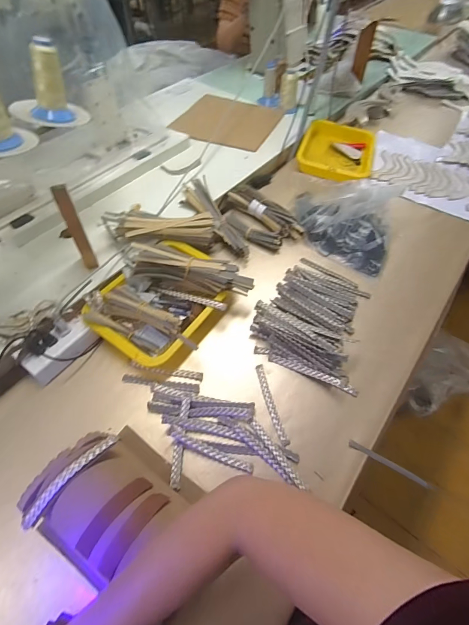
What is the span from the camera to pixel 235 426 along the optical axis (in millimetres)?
508

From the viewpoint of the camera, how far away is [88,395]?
0.552m

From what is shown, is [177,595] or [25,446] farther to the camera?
[25,446]

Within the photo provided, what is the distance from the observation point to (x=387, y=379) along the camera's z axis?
22.18 inches

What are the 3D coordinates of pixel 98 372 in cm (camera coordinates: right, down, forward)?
(-23.8, 10.5, 57.1)

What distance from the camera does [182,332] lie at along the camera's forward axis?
0.565 meters

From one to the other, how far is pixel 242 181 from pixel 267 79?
0.453 metres

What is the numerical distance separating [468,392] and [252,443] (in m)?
1.097

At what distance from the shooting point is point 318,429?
1.708ft

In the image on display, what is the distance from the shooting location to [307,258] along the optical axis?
72.8 centimetres

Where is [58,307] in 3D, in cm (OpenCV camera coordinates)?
(-30.4, -0.9, 56.3)

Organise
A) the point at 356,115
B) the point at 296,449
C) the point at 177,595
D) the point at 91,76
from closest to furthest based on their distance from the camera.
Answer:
the point at 177,595
the point at 296,449
the point at 91,76
the point at 356,115

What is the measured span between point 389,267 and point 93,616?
72.0cm

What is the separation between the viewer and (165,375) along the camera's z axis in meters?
0.561

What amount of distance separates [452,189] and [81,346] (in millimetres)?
989

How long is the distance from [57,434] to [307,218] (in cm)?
64.9

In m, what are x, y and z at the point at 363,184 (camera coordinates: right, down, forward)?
(0.275, -0.274, 0.697)

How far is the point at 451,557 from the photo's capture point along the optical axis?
1051 mm

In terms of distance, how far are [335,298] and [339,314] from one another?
0.119 ft

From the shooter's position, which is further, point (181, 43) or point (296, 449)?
point (181, 43)

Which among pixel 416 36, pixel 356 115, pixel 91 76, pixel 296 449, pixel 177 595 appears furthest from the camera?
pixel 416 36

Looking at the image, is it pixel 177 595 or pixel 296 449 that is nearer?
pixel 177 595

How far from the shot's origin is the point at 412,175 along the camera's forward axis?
2.956 ft
